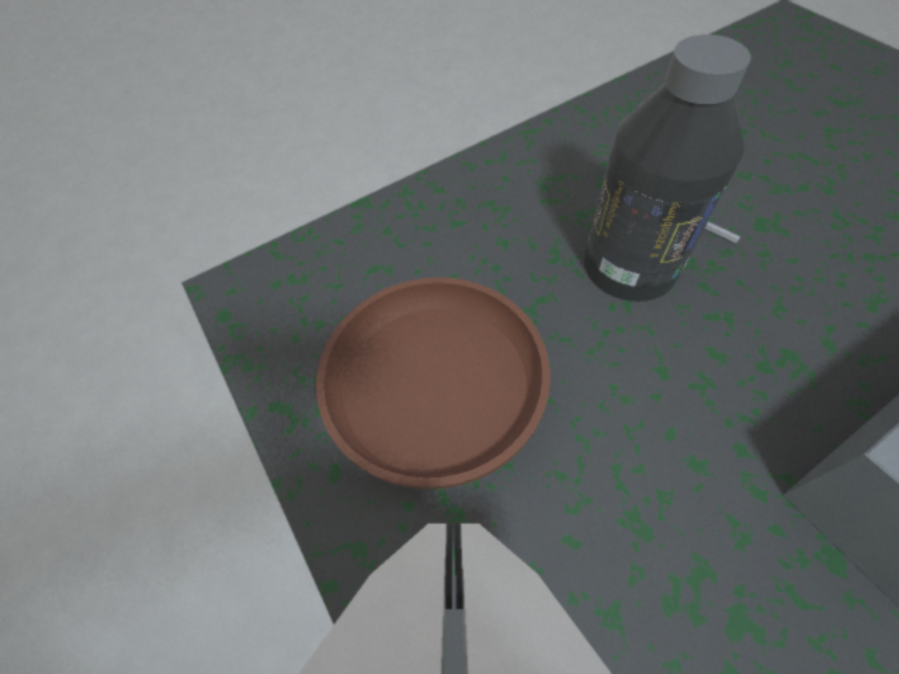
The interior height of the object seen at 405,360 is 0.017m.
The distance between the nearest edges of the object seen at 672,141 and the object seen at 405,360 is 0.060m.
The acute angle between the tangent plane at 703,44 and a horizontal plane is 0°.
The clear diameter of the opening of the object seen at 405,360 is 0.116m.
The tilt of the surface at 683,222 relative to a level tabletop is 90°.
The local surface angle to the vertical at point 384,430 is 90°.
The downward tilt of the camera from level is 58°.
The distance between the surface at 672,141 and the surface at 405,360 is 0.174m.
